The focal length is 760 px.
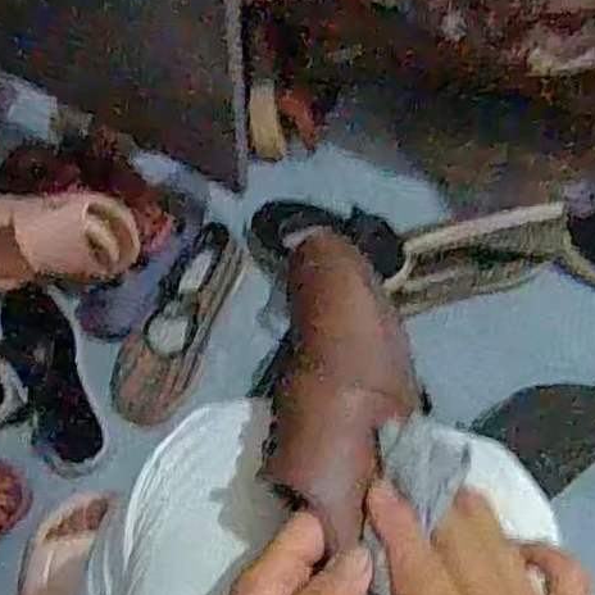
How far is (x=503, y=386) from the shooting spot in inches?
33.64

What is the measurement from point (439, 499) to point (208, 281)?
56.2 cm

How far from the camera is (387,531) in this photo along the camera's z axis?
30.2cm

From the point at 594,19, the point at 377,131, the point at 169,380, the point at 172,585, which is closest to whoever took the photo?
the point at 172,585

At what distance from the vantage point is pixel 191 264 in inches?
33.47

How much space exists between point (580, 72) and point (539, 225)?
16.2cm

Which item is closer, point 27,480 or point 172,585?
point 172,585

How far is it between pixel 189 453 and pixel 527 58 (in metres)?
0.572

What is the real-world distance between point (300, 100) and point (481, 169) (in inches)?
8.76

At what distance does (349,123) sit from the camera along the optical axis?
0.900 m

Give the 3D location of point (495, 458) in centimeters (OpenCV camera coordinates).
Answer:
(10.9, 8.9, 41.1)

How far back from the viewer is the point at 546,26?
741mm

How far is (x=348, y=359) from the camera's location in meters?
0.793

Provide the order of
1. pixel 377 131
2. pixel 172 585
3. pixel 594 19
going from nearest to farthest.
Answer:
pixel 172 585 → pixel 594 19 → pixel 377 131

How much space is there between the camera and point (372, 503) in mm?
315

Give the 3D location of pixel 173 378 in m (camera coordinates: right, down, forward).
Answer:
(-0.133, 0.088, 0.806)

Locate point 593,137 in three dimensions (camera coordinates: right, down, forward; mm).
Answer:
(307, -165, 804)

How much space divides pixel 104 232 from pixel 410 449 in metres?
0.576

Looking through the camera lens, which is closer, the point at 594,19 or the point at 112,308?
the point at 594,19

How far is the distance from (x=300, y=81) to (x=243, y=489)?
0.617 meters

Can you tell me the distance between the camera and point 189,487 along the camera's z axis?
1.269 feet

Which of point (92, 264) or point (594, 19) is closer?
point (594, 19)

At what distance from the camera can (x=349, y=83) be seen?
0.876m
